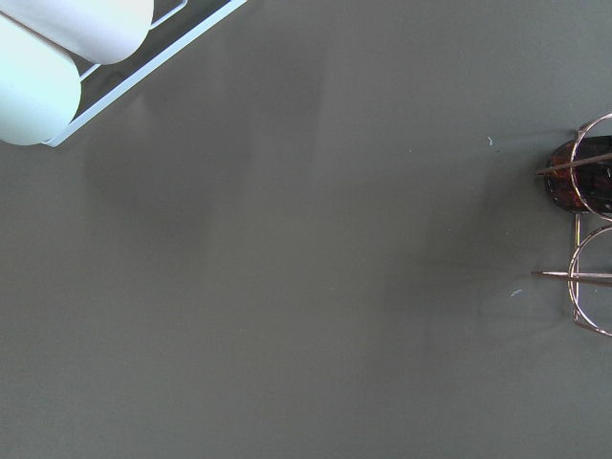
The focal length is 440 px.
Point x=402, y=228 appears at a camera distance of 395 millimeters.
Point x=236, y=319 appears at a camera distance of 389 millimeters.
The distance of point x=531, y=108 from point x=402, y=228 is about 160 millimeters.
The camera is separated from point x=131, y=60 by 383 millimeters.
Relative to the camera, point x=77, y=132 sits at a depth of 384 millimeters.
